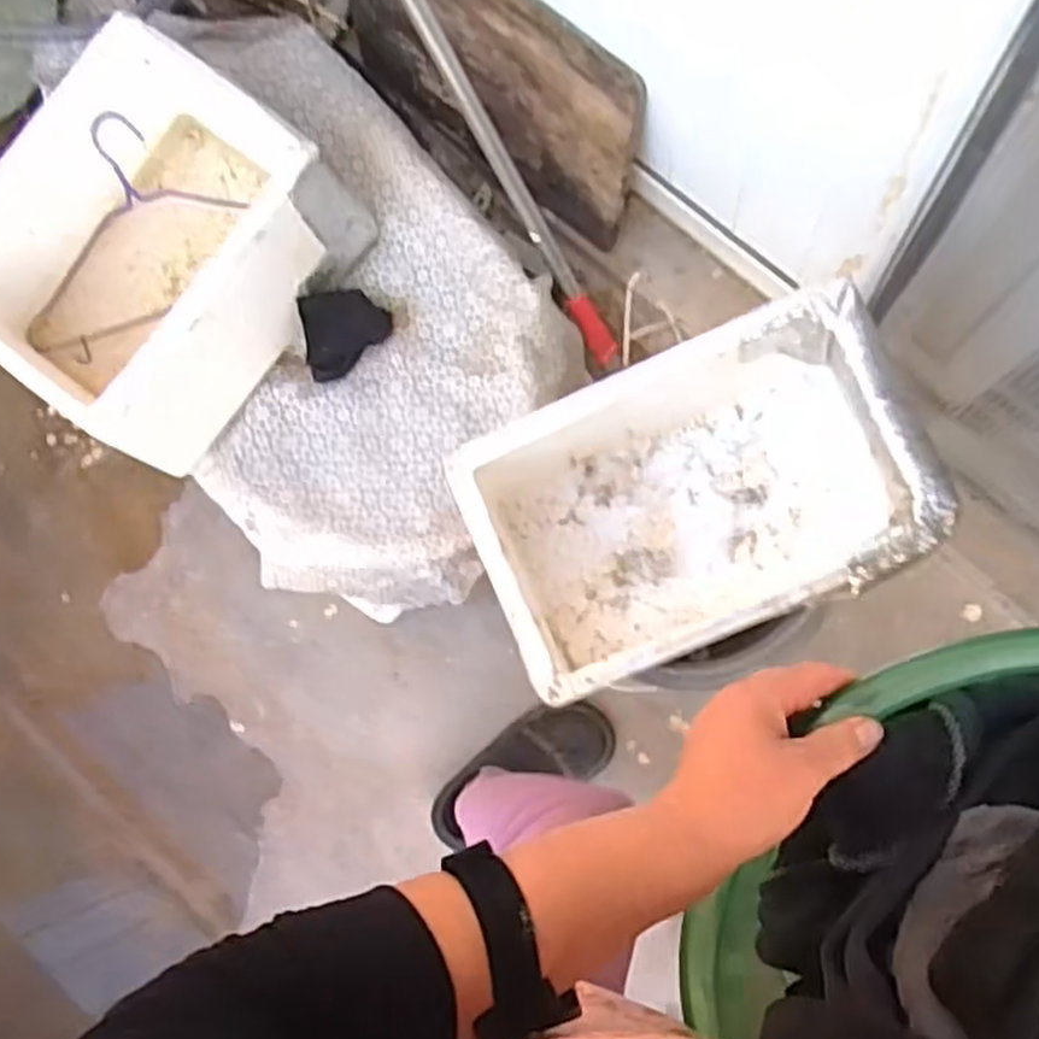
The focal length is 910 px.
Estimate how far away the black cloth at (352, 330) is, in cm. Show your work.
Edge pixels: (302, 331), (394, 331)
Real span ~ 11.2 cm
Span in the image = 394 - 302 = 92 px
Depth = focal length * real span / span in the image = 910 * 11.2 / 92 = 110.8 cm
